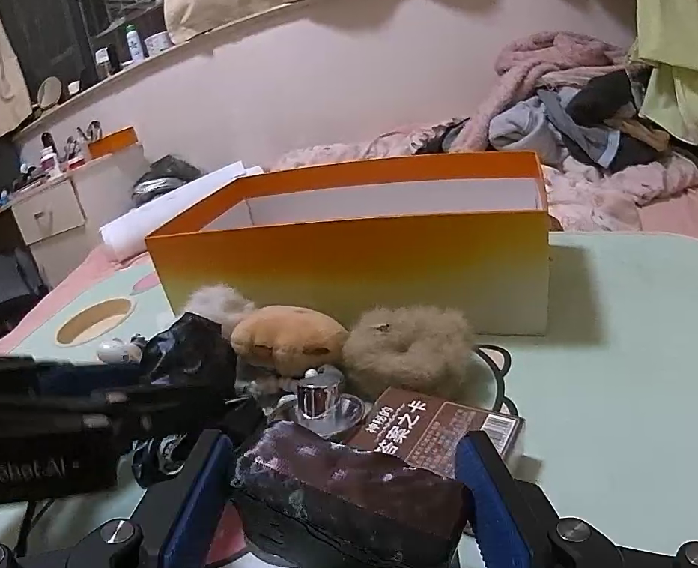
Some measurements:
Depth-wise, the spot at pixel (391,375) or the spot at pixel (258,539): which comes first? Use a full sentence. Measured from the camera, the closer of the spot at pixel (391,375) and the spot at pixel (258,539) is the spot at pixel (258,539).
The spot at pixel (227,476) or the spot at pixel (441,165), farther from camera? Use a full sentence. From the camera's viewpoint, the farther of the spot at pixel (227,476) and the spot at pixel (441,165) is the spot at pixel (441,165).
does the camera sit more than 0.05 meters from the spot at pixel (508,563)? Yes.
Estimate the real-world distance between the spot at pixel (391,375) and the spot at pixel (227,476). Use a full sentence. The spot at pixel (391,375) and the spot at pixel (227,476) are 0.102 meters apart.
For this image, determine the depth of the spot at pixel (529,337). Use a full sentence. The range from the camera to the spot at pixel (529,337) is 0.224 meters.
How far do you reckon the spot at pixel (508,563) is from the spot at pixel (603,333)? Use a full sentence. Between the spot at pixel (508,563) and the spot at pixel (603,333), the distance is 0.172 meters.
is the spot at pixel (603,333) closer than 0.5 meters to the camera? Yes.
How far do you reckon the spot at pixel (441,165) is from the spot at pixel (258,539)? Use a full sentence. Going straight from the spot at pixel (441,165) to the spot at pixel (258,539) covers 0.279 meters.
